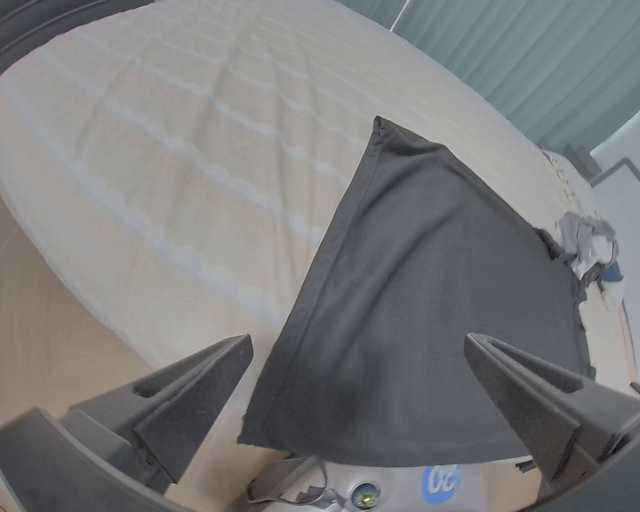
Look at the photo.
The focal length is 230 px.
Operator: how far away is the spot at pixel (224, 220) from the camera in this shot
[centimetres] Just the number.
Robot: 17.7
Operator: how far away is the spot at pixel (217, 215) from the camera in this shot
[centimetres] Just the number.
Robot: 17.7
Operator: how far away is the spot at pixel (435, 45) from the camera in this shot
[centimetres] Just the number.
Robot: 96.1
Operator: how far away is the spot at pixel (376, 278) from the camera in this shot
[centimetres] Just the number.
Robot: 19.5
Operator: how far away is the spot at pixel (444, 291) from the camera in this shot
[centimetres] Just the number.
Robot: 21.4
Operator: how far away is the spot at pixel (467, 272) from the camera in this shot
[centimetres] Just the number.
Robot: 23.6
